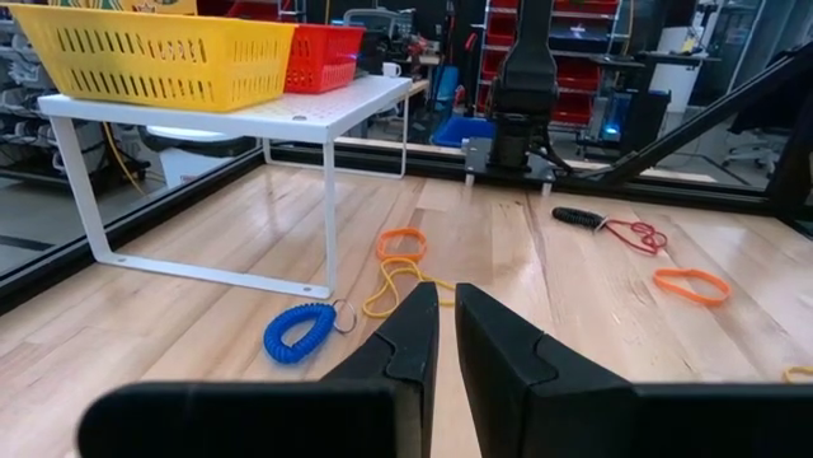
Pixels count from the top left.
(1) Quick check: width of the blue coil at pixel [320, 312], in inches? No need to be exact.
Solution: That'd be about 2 in.
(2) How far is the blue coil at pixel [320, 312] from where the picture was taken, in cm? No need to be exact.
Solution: It's about 30 cm away.
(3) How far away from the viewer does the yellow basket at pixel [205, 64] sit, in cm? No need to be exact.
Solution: Depth: 25 cm.
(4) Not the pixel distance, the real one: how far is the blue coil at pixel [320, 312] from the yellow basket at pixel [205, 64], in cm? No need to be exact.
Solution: Somewhere around 18 cm.
